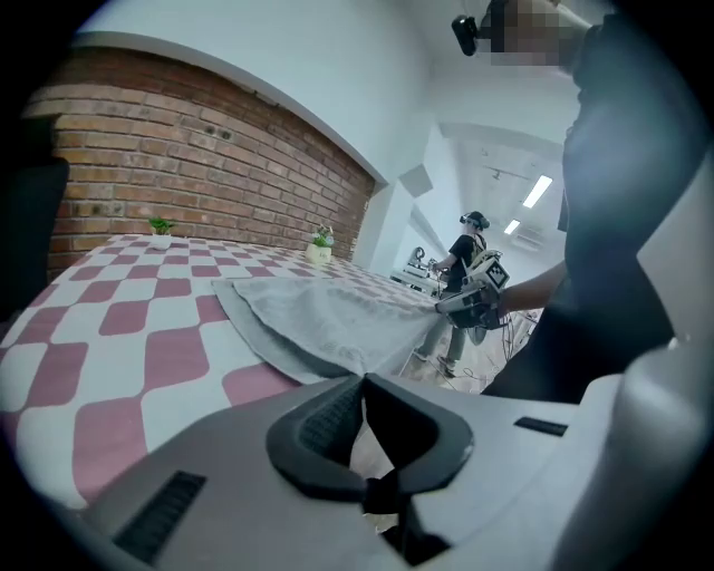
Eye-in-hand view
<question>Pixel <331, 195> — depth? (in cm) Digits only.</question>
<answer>99.9</answer>
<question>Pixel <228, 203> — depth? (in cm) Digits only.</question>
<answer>57.3</answer>
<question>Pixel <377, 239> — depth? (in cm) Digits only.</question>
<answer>127.3</answer>
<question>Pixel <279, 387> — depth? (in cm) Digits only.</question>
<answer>14.1</answer>
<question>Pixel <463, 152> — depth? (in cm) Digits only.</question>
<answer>210.3</answer>
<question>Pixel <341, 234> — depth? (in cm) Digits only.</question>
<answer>121.6</answer>
